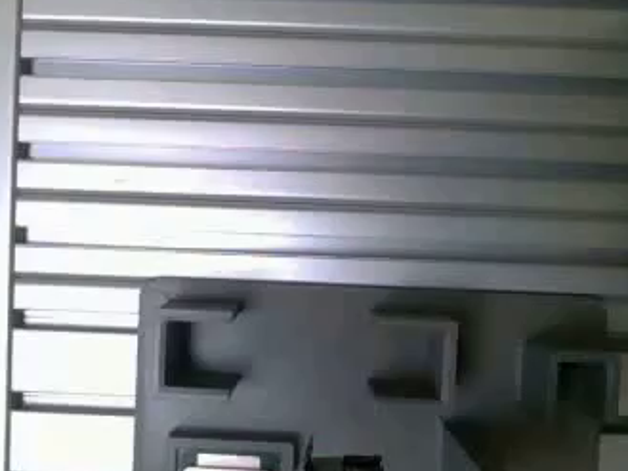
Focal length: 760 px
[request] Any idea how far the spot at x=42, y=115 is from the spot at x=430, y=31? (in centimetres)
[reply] approximately 18.5 cm
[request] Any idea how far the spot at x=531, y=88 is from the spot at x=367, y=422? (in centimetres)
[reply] approximately 17.3 cm
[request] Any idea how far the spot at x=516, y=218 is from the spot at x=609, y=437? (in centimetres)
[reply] approximately 11.4 cm
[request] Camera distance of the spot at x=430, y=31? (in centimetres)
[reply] approximately 35.5 cm
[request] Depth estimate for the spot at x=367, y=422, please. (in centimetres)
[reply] approximately 34.9 cm
